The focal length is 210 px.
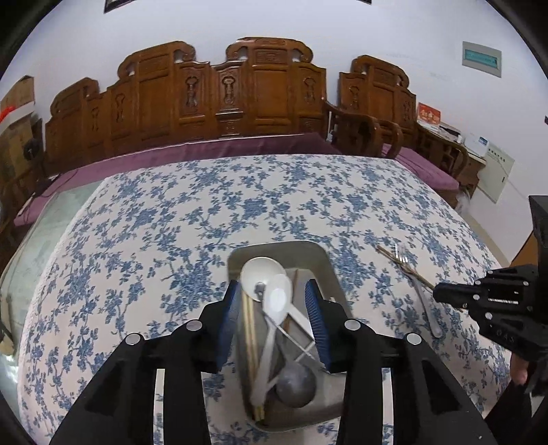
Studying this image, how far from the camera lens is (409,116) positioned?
3.941ft

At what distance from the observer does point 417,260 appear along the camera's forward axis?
322 mm

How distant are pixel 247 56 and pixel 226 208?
110.5 centimetres

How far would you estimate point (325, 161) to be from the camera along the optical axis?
61.5 cm

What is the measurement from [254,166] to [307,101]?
0.869 metres

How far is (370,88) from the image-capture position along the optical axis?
108.5 cm

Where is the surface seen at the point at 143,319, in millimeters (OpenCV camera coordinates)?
(-173, 114, 223)

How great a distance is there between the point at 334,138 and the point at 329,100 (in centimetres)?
37.9

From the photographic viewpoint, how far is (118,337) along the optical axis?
0.196 meters

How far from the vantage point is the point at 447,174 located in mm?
1023

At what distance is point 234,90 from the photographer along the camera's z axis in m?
1.003

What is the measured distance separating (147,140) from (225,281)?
1201mm

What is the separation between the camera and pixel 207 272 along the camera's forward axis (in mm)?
291

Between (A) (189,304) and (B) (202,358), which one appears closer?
(B) (202,358)

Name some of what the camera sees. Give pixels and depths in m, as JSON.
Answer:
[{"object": "grey tray", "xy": [281, 245], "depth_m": 0.269}, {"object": "fork", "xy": [425, 301], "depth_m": 0.255}, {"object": "metal ladle", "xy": [296, 383], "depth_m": 0.181}]

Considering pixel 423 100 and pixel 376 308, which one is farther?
pixel 423 100

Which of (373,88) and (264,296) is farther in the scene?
(373,88)

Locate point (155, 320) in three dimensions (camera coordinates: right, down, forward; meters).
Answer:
(-0.153, 0.114, 0.225)
